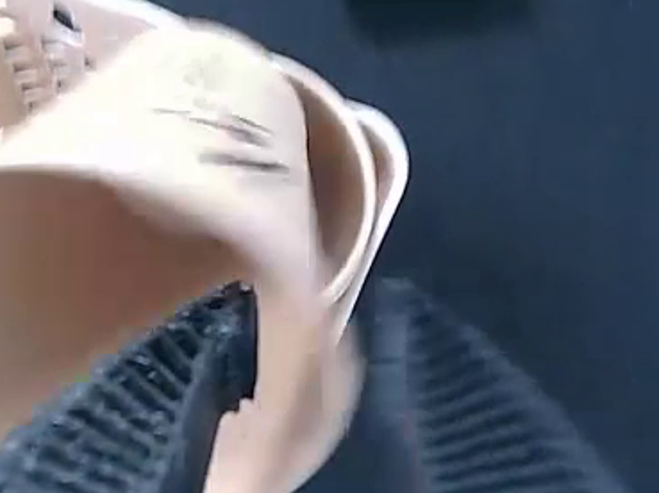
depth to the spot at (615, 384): 15 in
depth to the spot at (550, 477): 4 in
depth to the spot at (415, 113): 15 in
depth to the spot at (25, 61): 10 in
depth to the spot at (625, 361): 15 in
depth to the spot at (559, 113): 16 in
